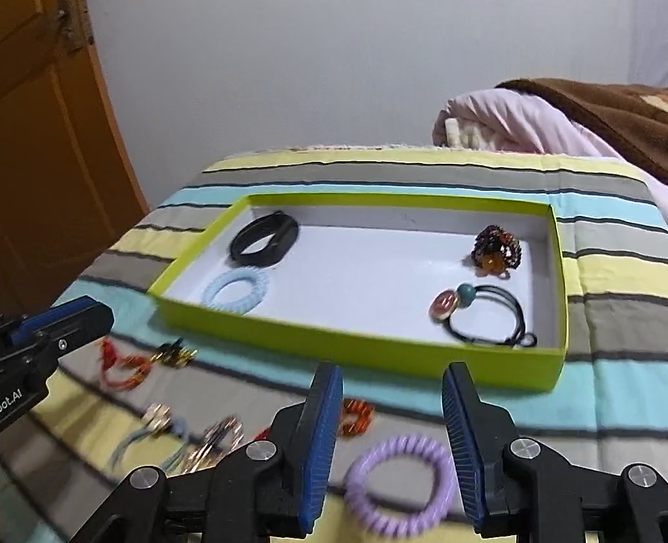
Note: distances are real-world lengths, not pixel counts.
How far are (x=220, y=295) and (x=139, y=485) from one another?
0.24m

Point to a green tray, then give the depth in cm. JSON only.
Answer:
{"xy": [341, 336], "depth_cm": 21.0}

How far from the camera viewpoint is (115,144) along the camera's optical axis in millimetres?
931

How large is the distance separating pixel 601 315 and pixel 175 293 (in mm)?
311

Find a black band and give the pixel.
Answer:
(265, 238)

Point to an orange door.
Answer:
[0, 101]

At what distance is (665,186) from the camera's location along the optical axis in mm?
374

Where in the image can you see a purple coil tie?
(400, 477)

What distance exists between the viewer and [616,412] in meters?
0.16

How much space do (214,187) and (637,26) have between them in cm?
190.0

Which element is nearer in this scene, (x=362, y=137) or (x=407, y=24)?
(x=407, y=24)

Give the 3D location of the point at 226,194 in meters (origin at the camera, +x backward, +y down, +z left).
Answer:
(-0.472, -0.094, 0.135)

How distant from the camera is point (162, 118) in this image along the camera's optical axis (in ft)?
4.13

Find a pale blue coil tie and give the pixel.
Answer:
(236, 289)

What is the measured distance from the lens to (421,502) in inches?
6.17

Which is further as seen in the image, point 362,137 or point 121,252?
point 362,137

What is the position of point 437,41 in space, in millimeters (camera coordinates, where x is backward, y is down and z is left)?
(-1186, -812, -338)

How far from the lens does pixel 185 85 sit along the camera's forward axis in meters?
1.20

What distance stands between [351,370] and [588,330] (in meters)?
0.15

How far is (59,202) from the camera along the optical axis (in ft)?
3.37

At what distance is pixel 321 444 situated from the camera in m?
0.09

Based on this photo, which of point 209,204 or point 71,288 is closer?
point 71,288

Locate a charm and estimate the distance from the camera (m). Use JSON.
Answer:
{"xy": [482, 317], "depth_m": 0.235}
